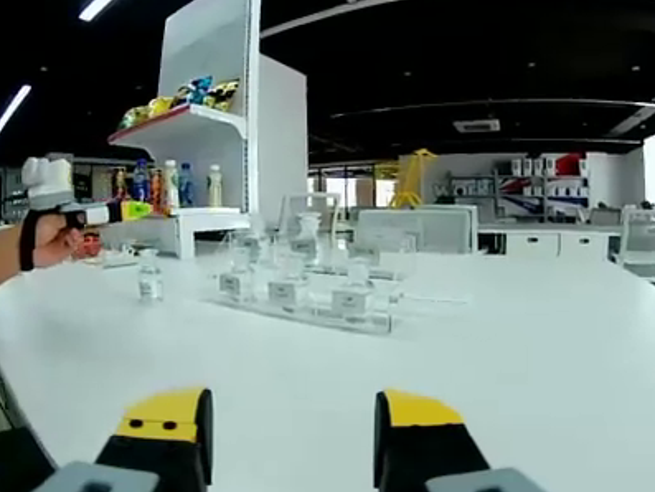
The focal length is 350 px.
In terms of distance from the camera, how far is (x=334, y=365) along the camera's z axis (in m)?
0.356

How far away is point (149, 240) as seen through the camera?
117.5 cm

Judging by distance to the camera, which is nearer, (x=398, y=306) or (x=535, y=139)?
(x=398, y=306)

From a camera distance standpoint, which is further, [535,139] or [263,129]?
[535,139]

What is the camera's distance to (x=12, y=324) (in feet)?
1.171

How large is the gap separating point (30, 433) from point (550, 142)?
6831 mm

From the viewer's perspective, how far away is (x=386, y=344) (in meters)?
0.412

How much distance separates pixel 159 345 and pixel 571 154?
6.692 m

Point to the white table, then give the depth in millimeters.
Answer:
(530, 373), 297 millimeters

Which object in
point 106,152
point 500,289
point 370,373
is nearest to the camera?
point 370,373

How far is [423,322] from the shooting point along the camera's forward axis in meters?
0.487

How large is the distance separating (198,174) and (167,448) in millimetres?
1514

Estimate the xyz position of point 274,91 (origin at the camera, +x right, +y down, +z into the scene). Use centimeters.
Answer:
(-54.1, -164.4, 341.8)

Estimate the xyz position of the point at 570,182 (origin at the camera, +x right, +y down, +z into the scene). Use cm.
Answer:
(433.2, -103.4, 499.6)

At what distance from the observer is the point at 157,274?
1.891 feet

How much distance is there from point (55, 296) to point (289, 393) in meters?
0.563

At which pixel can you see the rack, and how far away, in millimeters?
(315, 304), 500 millimeters

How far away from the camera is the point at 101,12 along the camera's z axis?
1.847 metres

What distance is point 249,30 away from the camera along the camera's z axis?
1286 millimetres
